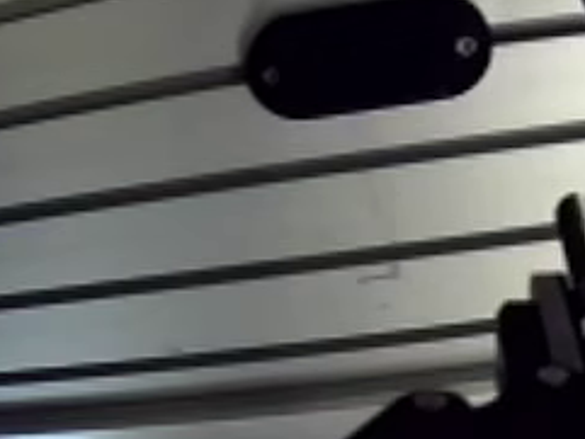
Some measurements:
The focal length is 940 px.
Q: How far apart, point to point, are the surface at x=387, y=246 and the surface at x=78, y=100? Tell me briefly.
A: Roughly 16.3 cm.
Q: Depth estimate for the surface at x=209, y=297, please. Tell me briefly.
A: Maybe 46.8 cm.
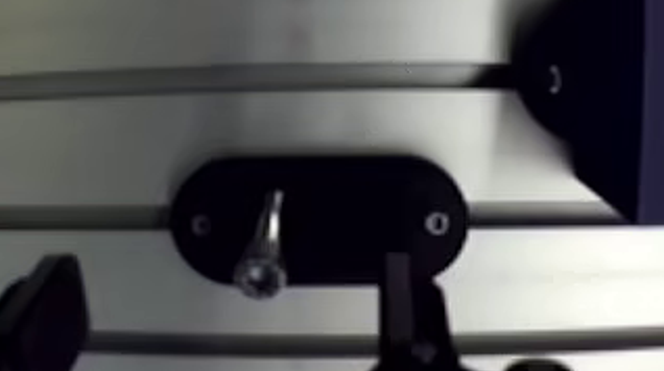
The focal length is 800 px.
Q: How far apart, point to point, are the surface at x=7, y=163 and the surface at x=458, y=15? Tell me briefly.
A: Roughly 17.6 cm.
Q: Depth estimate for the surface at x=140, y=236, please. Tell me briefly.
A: Maybe 29.3 cm.
